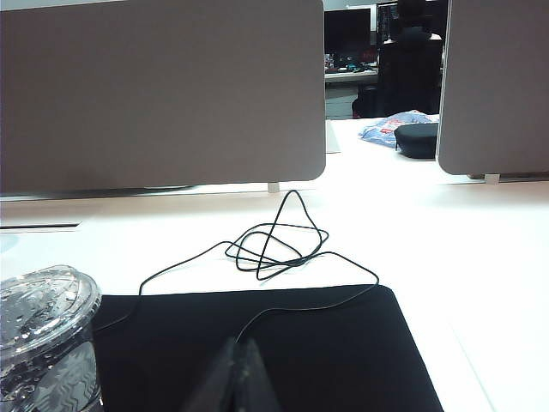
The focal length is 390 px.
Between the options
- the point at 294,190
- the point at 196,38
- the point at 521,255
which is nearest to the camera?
the point at 521,255

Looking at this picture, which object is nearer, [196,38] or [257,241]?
[257,241]

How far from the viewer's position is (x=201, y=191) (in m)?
0.788

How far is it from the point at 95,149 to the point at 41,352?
58.0cm

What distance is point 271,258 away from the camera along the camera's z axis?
0.515 meters

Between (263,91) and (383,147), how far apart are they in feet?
1.521

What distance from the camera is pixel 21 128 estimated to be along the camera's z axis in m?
0.727

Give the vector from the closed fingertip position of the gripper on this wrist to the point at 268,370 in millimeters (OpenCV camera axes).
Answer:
(-1, 103, 235)

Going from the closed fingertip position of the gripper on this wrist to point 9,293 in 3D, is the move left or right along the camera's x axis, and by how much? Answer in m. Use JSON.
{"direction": "left", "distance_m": 0.171}

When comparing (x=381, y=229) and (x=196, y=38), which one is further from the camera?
(x=196, y=38)

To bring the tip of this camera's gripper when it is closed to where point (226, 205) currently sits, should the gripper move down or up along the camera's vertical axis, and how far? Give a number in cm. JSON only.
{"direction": "up", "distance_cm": 3.6}

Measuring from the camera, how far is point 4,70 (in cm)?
68.4

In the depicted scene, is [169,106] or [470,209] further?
[169,106]

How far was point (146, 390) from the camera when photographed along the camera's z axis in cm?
31.9

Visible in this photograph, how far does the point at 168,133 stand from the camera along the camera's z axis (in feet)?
2.342

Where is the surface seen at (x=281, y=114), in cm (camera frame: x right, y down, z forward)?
(0.4, -15.9, 68.7)

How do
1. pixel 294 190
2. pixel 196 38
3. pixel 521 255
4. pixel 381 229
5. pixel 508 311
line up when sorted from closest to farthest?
pixel 508 311 → pixel 521 255 → pixel 381 229 → pixel 196 38 → pixel 294 190

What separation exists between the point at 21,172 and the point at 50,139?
103 mm

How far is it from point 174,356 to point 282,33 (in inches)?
20.04

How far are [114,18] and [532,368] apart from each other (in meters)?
0.721

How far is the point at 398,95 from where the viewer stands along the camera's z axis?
307.6cm

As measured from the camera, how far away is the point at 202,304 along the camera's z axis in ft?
1.397

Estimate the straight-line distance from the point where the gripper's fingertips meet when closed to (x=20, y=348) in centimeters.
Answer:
18.9

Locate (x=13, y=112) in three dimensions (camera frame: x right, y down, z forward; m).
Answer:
(-0.486, -0.169, 0.715)

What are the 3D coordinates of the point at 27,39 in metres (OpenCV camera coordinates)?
(-0.428, -0.279, 0.661)

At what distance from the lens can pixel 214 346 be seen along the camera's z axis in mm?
361

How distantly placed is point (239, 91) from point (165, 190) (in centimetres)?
26.7
